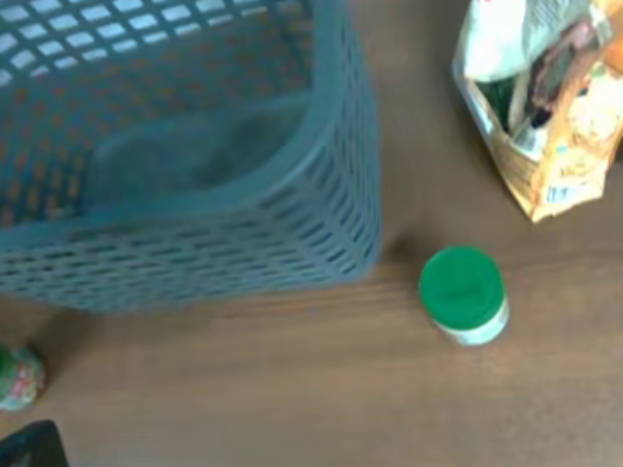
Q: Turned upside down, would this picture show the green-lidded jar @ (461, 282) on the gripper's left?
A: yes
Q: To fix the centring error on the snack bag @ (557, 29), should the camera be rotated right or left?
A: right
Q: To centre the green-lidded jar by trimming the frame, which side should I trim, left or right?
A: left
